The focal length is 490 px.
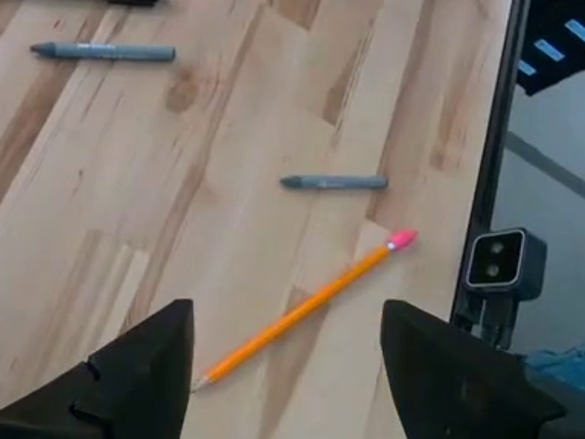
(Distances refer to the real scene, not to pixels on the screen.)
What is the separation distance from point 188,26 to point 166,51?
31 millimetres

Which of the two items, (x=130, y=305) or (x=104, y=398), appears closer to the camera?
(x=104, y=398)

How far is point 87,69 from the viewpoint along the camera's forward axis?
0.301 meters

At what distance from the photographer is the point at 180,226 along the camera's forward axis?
0.305 metres

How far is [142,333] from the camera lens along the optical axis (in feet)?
0.276

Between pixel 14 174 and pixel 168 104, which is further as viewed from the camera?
pixel 168 104

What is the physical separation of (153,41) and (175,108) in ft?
0.158

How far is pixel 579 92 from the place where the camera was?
199.1 cm

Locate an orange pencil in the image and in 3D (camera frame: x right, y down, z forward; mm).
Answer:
(303, 310), at (7, 60, 325)

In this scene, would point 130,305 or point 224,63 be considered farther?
point 224,63

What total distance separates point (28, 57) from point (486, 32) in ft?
1.300

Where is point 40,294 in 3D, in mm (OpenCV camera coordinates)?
(-140, 42, 261)

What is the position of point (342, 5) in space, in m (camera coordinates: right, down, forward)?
(0.039, -0.172, 0.407)

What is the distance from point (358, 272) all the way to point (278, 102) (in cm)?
13.3

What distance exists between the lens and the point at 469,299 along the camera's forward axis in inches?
15.36

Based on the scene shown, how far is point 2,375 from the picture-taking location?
0.800ft

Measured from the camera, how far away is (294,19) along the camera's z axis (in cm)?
38.2

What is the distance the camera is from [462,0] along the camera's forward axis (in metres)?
0.473
